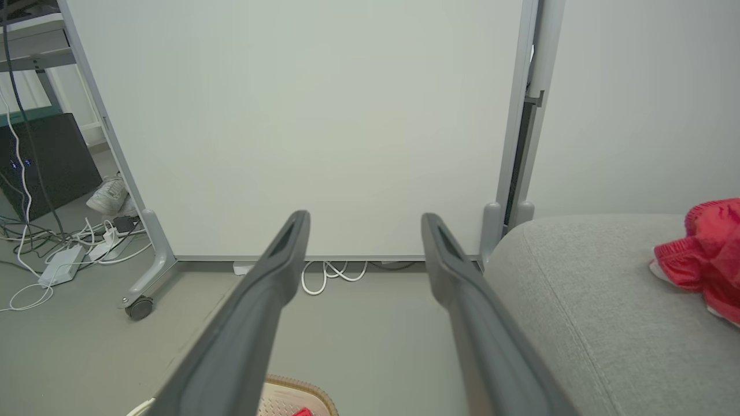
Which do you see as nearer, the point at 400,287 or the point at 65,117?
the point at 400,287

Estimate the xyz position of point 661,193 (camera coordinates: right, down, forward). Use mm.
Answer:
(717, -34, 655)

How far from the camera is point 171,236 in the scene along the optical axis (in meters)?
0.85

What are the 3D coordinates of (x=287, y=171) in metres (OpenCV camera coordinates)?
(-0.202, -0.090, 0.717)

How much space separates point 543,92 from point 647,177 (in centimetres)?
34.4

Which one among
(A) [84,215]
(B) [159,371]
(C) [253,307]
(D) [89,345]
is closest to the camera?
(C) [253,307]

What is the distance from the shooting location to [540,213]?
0.71 metres

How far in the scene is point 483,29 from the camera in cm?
54.3

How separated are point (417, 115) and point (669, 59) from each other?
1.699 ft

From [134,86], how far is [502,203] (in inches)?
36.84

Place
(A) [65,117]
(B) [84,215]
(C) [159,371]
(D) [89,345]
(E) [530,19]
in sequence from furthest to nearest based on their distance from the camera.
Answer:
(A) [65,117] → (B) [84,215] → (D) [89,345] → (C) [159,371] → (E) [530,19]

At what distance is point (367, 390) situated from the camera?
1.831 feet

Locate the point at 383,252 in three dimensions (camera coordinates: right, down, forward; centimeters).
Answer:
(4.4, 13.1, 80.8)

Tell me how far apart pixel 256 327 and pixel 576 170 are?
0.79 metres

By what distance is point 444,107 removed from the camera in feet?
2.02

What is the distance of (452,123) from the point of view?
0.63 meters

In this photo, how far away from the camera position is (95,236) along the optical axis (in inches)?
43.80

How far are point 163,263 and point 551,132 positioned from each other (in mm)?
1108

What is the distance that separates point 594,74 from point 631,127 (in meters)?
0.15

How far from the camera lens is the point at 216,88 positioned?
0.64 meters

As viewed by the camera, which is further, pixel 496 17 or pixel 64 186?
pixel 64 186

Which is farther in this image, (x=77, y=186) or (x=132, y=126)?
(x=77, y=186)

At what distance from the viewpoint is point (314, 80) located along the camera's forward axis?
61.2 centimetres
